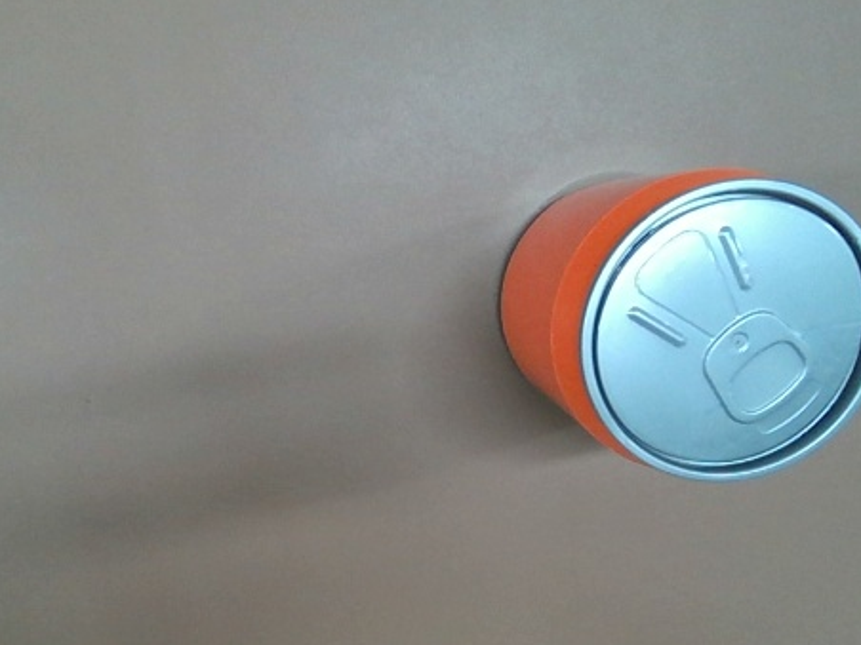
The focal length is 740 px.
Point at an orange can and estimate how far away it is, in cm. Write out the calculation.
Location: (700, 312)
Edge pixels: (695, 172), (695, 476)
Size in pixels = 476 - 172 = 304 px
Actual size ≈ 16.7 cm
Distance = focal length · actual size / size in pixels = 740 · 16.7 / 304 = 40.7 cm
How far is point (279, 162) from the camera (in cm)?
56.9
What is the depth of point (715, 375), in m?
0.399
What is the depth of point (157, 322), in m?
0.605
